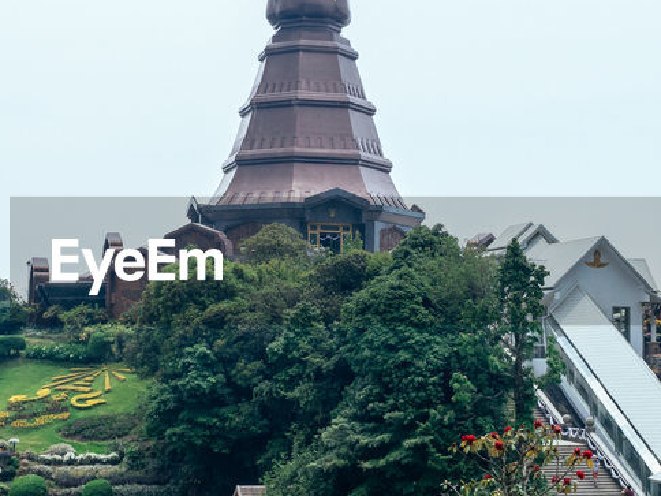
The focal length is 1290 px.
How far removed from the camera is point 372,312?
95.0 feet

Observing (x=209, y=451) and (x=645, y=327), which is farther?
(x=645, y=327)

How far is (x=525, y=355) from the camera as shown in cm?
2852

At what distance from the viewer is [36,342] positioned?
45196 mm

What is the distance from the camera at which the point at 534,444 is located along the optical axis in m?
11.1

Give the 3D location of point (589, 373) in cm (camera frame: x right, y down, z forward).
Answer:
(638, 312, 3225)

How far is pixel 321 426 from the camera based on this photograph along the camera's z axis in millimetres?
29717

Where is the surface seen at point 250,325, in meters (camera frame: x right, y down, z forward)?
(-2.01, 1.95, 32.24)

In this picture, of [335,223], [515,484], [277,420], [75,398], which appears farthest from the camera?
[335,223]

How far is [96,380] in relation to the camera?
135 feet

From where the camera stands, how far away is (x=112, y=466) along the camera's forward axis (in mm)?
33284

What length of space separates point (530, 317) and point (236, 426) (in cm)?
793

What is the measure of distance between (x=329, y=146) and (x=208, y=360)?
1887 cm

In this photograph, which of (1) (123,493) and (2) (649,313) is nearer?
(1) (123,493)

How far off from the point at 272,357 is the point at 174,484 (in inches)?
166

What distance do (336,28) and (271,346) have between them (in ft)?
76.6

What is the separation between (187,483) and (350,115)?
70.5 feet

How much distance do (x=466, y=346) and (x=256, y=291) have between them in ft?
26.4

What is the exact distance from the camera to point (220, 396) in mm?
31345

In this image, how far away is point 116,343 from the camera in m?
43.9

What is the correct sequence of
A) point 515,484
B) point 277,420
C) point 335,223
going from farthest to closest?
point 335,223 > point 277,420 > point 515,484

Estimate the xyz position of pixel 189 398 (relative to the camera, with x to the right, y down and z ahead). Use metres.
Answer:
(-3.43, 3.64, 31.09)

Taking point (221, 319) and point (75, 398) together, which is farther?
point (75, 398)
